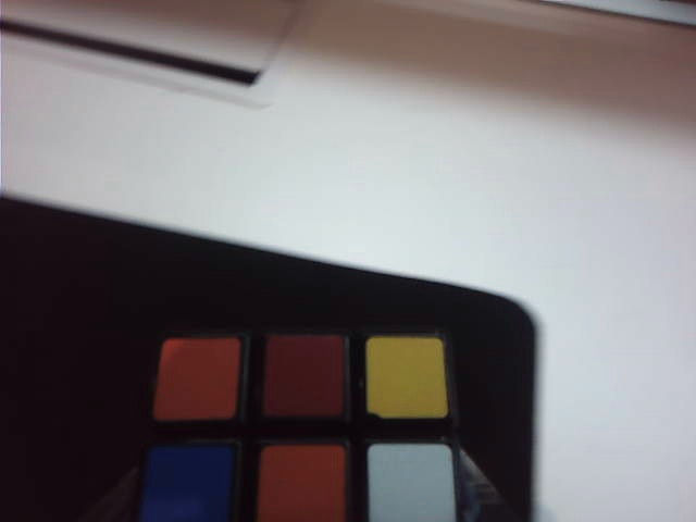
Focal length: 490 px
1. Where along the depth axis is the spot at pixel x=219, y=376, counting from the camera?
Close to 9.2 cm.
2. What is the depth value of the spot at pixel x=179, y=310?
Its depth is about 22.9 cm.
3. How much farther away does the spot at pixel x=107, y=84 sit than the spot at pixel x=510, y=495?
About 12.2 cm further away.
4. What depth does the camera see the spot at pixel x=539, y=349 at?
Looks like 21.9 cm.
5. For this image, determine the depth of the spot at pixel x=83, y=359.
The camera is 21.8 cm from the spot at pixel x=83, y=359.
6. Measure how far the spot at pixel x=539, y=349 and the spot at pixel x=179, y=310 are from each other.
I get 16.3 cm.
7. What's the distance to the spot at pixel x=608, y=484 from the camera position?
The depth is 19.3 cm.
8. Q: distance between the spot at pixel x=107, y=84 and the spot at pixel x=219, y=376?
28.6 cm
